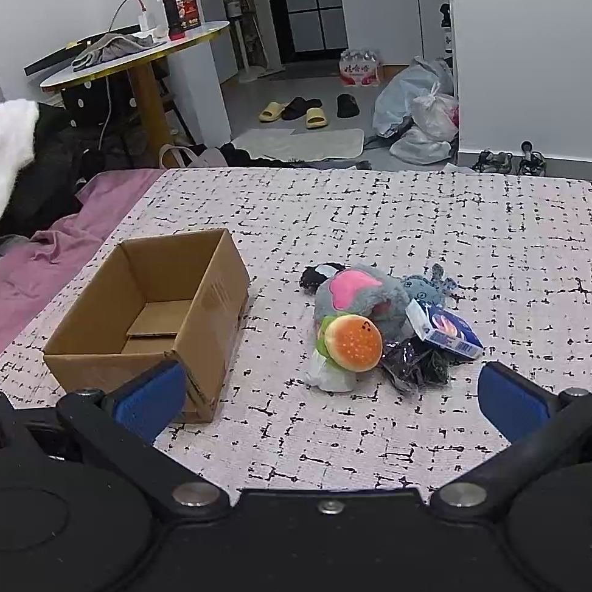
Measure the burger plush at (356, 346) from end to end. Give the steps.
True size ≈ 5.3 cm
Opposite edges: (341, 317), (368, 370)
Size in the image = √((368 - 341)² + (370 - 317)²) = 59 px
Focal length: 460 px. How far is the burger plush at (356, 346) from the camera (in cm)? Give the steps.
Distance = focal length × true size / size in the image = 460 × 5.3 / 59 = 41.3 cm
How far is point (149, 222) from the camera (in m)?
0.746
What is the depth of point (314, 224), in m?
0.672
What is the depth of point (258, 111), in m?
2.527
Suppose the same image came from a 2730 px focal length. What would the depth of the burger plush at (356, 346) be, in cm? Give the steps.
Distance = focal length × true size / size in the image = 2730 × 5.3 / 59 = 245.2 cm
